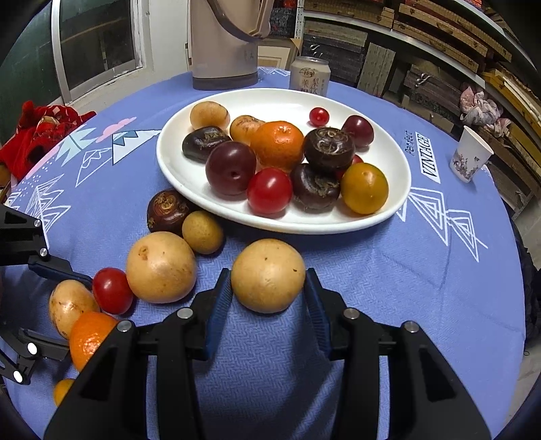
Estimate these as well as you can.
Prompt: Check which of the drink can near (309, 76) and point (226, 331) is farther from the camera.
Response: The drink can near (309, 76)

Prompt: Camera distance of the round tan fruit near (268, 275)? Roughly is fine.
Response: About 0.10 m

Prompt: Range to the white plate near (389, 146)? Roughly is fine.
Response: About 0.20 m

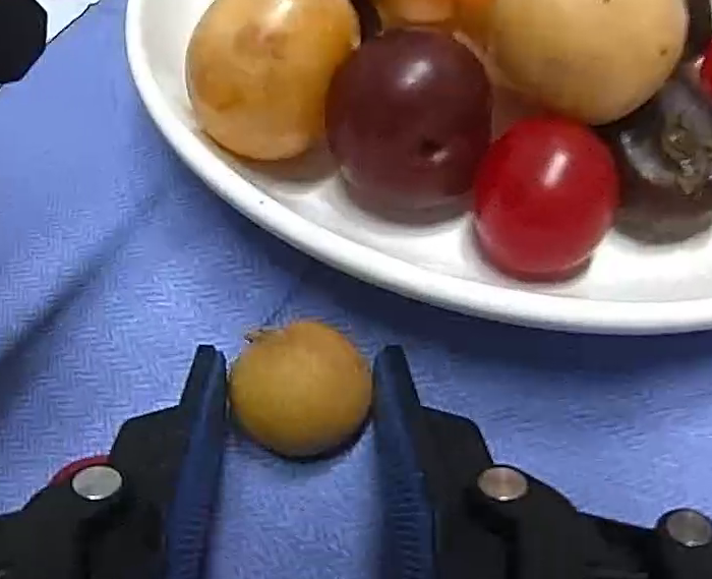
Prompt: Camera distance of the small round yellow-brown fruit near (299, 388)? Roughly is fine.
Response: About 0.12 m

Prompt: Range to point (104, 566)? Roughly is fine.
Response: About 0.07 m

